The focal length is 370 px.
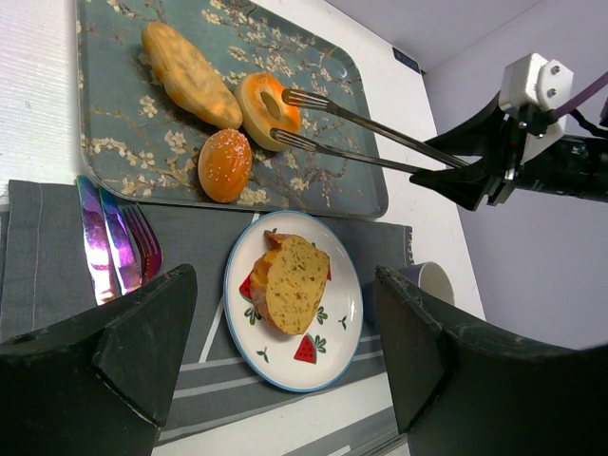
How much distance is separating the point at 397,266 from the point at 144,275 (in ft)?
1.29

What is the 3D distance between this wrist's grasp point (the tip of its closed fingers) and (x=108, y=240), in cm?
23.3

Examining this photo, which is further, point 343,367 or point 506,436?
point 343,367

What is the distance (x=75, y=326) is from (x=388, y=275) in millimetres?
94

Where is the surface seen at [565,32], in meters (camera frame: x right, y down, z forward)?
(0.536, -0.396, 0.735)

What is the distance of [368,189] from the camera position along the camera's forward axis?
0.60 m

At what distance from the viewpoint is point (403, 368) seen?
10.9 centimetres

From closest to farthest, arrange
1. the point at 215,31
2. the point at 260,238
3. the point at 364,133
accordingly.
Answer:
the point at 260,238 → the point at 215,31 → the point at 364,133

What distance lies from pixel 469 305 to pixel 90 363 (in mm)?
777

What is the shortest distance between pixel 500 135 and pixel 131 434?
395mm

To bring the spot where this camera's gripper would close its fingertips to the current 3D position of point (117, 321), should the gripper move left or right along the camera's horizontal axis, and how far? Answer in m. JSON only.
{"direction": "left", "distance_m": 0.036}

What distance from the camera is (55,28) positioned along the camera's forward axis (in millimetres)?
346

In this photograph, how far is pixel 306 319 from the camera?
0.41 metres

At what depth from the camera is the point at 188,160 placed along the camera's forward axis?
1.304ft

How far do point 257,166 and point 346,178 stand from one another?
16.8cm

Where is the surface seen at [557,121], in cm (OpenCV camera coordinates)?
(19.3, -8.2, 27.3)

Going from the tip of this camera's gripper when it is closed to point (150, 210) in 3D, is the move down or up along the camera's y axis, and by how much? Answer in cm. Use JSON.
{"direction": "up", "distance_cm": 3.7}

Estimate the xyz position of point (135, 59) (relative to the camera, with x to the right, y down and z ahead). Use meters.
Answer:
(-0.169, -0.180, 0.386)

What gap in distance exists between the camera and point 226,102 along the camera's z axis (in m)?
0.41

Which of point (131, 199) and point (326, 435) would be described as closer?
point (131, 199)

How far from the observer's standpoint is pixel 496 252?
2.663ft

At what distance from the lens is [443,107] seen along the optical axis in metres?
0.92

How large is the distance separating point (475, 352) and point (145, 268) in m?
0.31

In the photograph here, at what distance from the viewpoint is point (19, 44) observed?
0.32 meters

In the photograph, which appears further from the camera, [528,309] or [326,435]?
[528,309]

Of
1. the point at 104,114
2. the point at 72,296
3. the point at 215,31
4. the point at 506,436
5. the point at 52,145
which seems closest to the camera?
the point at 506,436

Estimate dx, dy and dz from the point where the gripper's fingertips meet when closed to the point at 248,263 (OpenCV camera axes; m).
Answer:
(-0.047, 0.018, 0.256)
